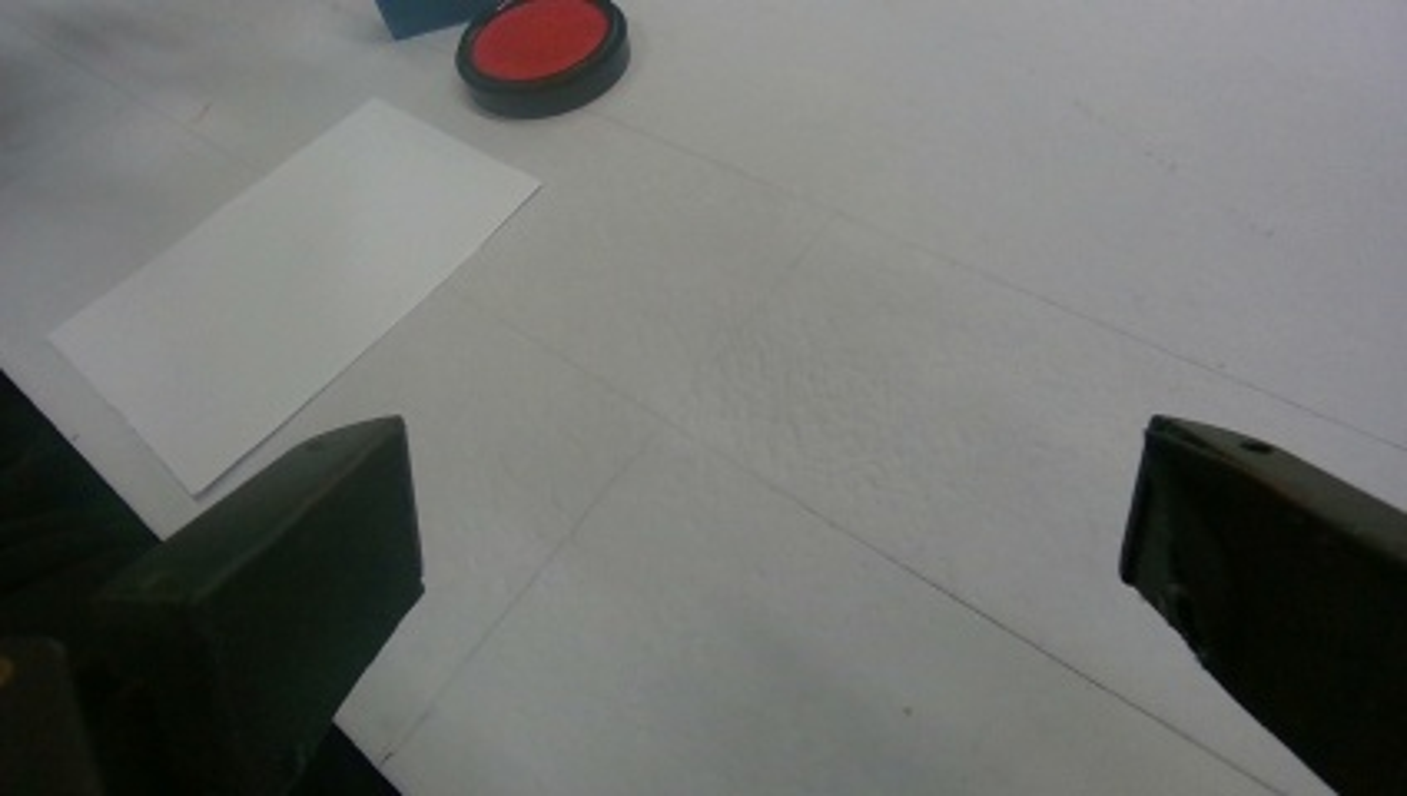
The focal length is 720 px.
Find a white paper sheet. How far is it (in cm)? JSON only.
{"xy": [214, 343], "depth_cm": 23.7}
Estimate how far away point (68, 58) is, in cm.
33.8
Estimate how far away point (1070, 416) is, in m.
0.19
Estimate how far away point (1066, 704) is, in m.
0.15
